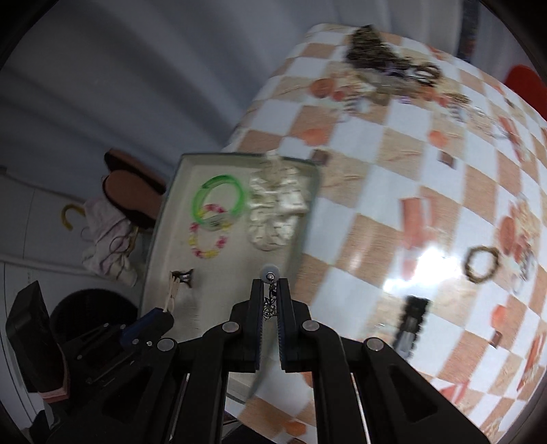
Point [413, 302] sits 17.5 centimetres from the camera.
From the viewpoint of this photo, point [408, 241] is 19.3 centimetres away.
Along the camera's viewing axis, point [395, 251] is 19.7 centimetres out.
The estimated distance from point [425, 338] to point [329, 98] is 34.3 centimetres.
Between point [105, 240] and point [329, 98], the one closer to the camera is point [329, 98].
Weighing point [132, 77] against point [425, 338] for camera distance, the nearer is point [425, 338].
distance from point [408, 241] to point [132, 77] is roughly 58.3 centimetres
